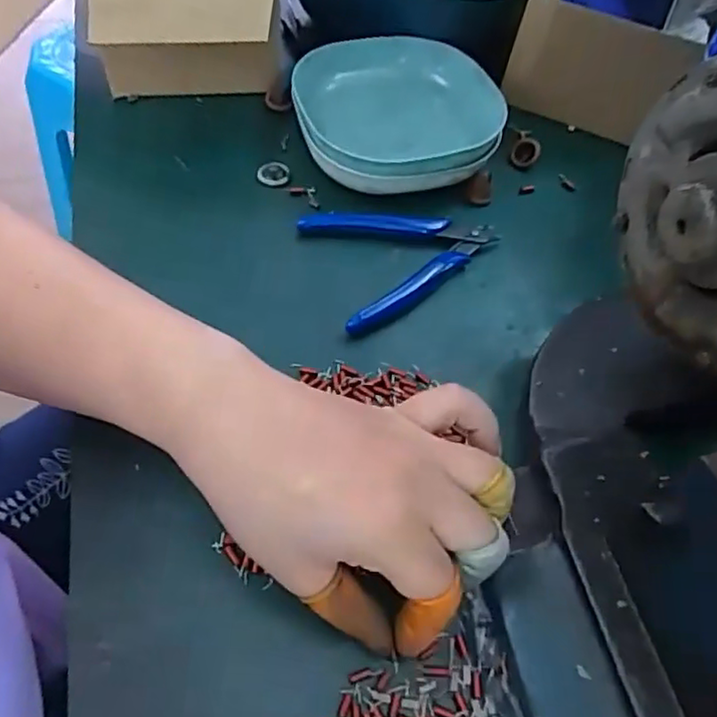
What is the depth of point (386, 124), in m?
0.414
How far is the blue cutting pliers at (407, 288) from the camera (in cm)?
39.2
